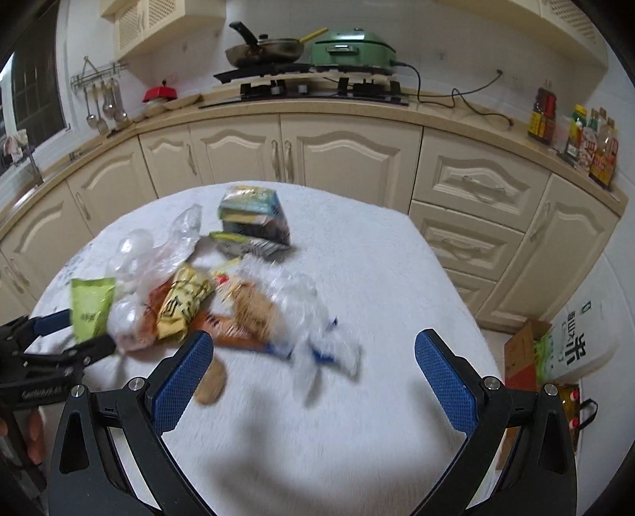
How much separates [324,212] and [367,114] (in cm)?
40.5

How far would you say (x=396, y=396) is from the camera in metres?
0.126

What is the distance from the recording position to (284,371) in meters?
0.143

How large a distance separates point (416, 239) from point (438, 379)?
171 millimetres

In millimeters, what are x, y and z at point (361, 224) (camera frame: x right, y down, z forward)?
(52, -38, 252)

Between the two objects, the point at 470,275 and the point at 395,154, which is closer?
the point at 395,154

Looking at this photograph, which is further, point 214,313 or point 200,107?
point 200,107

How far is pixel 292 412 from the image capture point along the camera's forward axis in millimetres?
123

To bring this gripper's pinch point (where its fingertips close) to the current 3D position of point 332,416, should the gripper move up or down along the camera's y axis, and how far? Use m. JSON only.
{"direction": "down", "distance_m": 0.054}

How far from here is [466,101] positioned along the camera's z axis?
0.723 m

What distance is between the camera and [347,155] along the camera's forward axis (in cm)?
61.3

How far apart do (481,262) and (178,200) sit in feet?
2.714

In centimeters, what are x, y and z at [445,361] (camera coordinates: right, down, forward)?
(5.2, 3.9, 7.9)

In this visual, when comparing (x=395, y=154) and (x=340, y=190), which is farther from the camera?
(x=340, y=190)

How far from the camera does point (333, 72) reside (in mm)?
548

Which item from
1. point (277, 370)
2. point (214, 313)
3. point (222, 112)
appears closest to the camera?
point (277, 370)

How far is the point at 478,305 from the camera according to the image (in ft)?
2.527

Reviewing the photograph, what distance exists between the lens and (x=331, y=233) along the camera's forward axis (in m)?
0.244

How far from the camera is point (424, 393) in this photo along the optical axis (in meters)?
0.124

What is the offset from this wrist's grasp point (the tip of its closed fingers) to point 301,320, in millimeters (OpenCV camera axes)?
(-8, 0, 19)

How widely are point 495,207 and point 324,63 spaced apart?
628 millimetres

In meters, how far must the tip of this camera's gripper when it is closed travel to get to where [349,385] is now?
0.046

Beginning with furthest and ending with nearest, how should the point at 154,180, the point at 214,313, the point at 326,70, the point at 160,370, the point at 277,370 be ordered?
the point at 154,180, the point at 326,70, the point at 214,313, the point at 277,370, the point at 160,370

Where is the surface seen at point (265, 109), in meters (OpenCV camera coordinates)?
(-0.131, -0.428, 0.591)

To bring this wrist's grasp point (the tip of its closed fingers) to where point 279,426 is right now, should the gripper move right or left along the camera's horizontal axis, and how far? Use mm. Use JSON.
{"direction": "left", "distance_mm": 20}

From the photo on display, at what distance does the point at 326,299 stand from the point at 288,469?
124 millimetres

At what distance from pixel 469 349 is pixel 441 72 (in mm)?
1105
